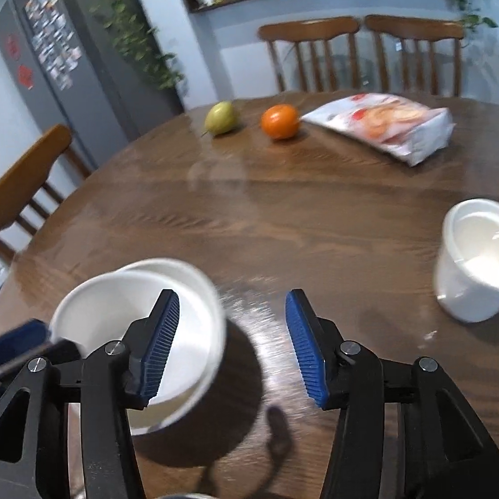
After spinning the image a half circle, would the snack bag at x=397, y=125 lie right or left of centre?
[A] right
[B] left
B
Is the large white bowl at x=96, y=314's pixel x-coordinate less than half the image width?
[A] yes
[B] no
A
